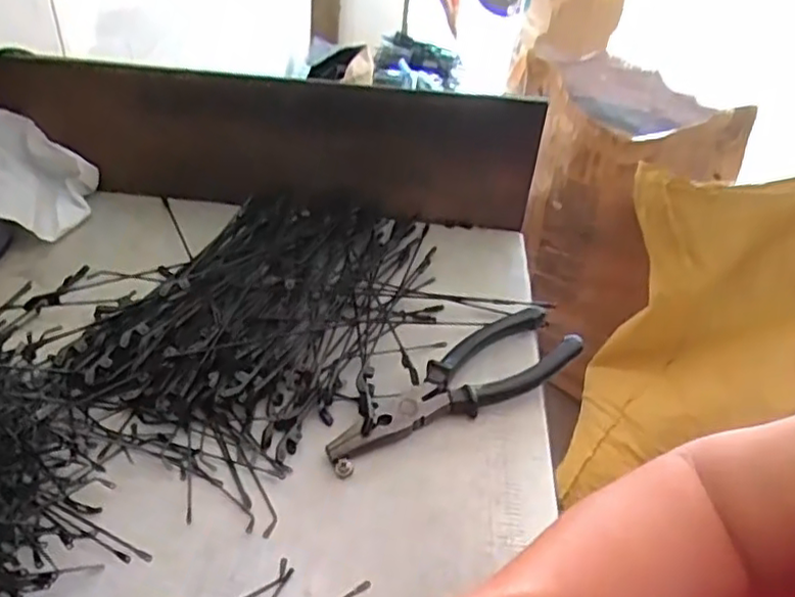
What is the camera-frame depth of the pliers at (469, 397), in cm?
42.0
